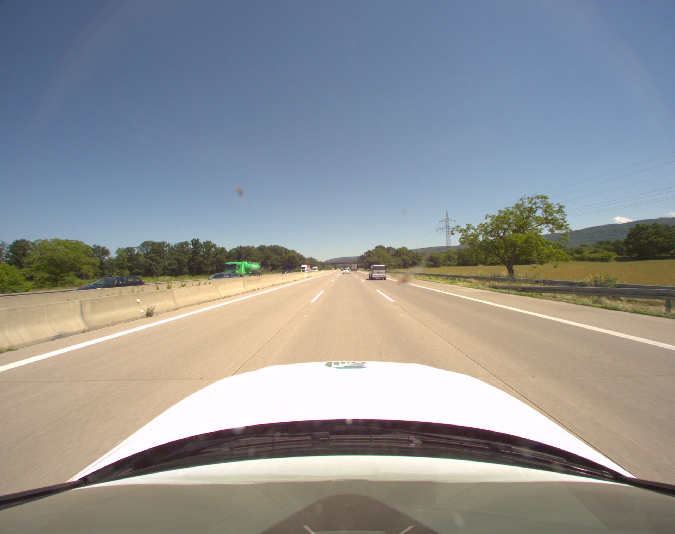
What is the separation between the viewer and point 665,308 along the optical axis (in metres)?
8.68

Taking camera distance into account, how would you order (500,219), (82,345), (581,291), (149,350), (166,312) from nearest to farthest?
1. (149,350)
2. (82,345)
3. (166,312)
4. (581,291)
5. (500,219)

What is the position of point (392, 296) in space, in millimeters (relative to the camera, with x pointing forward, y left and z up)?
(13537, -2694, -1625)

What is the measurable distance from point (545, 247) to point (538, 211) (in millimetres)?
4866

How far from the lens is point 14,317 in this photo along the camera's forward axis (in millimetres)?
5263

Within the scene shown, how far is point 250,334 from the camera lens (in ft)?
19.6

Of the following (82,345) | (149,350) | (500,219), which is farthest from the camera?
(500,219)

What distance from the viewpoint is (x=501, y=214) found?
93.7 feet

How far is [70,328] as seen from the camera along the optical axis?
6.20m

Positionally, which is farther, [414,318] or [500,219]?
[500,219]

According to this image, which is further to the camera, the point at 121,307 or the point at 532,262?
the point at 532,262

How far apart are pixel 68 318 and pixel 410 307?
9957mm

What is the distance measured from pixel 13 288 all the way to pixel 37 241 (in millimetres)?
42836

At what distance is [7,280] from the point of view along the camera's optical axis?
75.0ft

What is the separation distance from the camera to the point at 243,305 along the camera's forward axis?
435 inches

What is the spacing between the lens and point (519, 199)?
28.8 meters

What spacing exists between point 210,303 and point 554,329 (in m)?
12.8

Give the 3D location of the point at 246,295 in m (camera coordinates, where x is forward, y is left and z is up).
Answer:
(15.64, 5.91, -1.80)

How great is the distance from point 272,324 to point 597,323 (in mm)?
8563

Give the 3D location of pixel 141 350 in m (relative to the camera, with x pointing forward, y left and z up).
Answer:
(4.88, 3.88, -1.61)

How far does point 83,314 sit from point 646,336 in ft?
43.4

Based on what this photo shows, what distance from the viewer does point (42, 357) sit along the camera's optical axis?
4.59m
